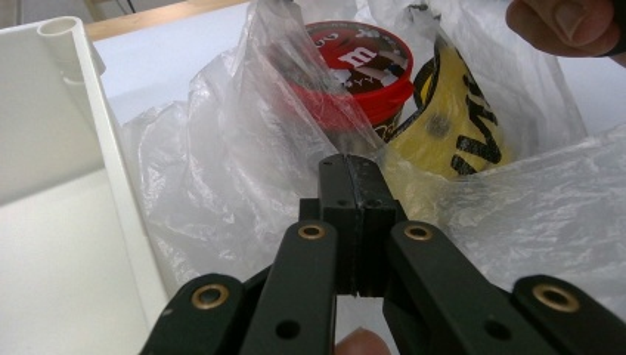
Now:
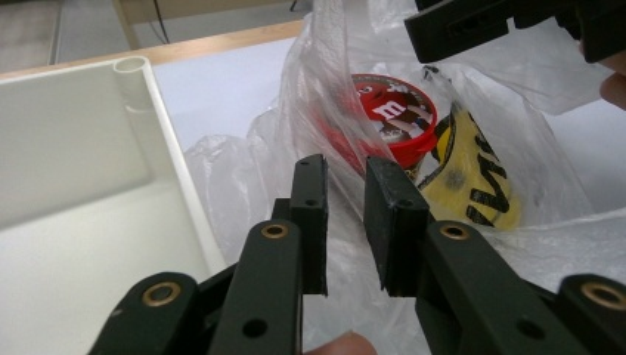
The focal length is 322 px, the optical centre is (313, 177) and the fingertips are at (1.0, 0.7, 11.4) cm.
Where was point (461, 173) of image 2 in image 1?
[446, 117]
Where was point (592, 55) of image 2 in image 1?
out of view
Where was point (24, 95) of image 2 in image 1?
out of view
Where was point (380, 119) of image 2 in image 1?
[347, 67]
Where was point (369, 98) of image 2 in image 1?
[335, 45]
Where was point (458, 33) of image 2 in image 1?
out of view
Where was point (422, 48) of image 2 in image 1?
out of view
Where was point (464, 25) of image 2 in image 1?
out of view
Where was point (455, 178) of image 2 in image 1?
[439, 122]
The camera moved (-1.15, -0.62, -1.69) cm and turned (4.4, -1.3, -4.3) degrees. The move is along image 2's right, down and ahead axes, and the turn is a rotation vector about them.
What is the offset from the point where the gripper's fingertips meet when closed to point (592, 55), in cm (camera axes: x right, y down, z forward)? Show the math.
In image 1: out of view, so can't triangulate
Depth by eye ≈ 13.1 cm
Right of the camera ≈ 11.5 cm
Down from the camera ≈ -5.0 cm
From the fingertips = (right, down, depth) - fingertips = (11.5, -5.0, 13.1) - (1.0, 0.7, 11.4) = (10.5, -5.7, 1.7) cm
Between the fingers? no
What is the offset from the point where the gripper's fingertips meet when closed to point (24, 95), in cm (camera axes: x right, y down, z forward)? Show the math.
In image 1: out of view, so can't triangulate
Depth by eye ≈ 16.5 cm
Right of the camera ≈ -15.0 cm
Down from the camera ≈ -4.3 cm
From the fingertips = (right, down, depth) - fingertips = (-15.0, -4.3, 16.5) - (1.0, 0.7, 11.4) = (-16.0, -5.0, 5.1) cm
Between the fingers? no
